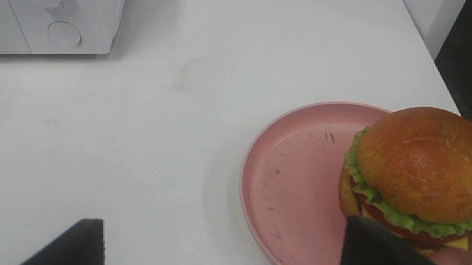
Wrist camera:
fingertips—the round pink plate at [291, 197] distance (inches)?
11.1 in
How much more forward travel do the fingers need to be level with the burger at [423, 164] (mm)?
169 mm
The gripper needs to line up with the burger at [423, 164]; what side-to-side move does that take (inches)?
5.7 in to the right
